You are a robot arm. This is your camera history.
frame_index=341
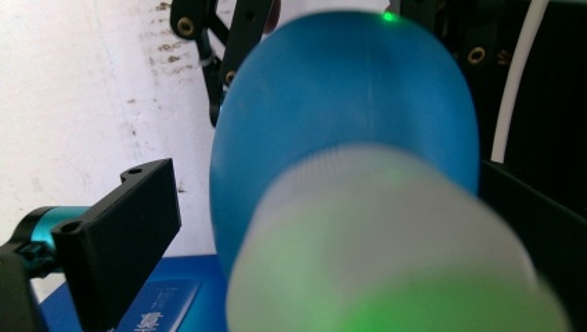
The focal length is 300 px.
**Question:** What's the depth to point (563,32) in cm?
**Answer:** ~29.4 centimeters.

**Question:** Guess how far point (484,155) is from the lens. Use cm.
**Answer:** ~37.0 centimeters.

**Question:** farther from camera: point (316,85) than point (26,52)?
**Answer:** No.

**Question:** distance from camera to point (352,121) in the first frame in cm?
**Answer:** ~7.5 centimeters.

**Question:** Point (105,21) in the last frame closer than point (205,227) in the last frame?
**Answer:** Yes.

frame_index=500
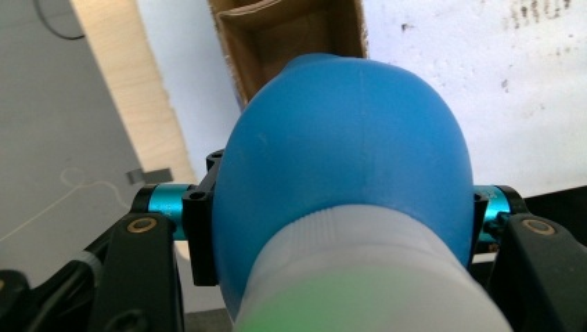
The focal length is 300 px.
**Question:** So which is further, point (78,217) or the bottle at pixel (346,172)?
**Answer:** Point (78,217).

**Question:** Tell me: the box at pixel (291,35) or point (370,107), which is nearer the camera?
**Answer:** Point (370,107).

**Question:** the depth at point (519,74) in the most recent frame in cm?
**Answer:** ~36.3 centimeters.

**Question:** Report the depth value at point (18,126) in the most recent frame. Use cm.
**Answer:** ~102.9 centimeters.

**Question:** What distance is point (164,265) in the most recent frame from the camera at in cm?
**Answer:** ~6.7 centimeters.

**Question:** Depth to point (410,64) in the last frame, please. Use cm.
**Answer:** ~36.0 centimeters.

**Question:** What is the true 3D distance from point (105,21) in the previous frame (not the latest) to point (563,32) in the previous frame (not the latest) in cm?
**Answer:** ~43.9 centimeters.

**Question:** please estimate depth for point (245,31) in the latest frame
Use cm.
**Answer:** ~30.1 centimeters.

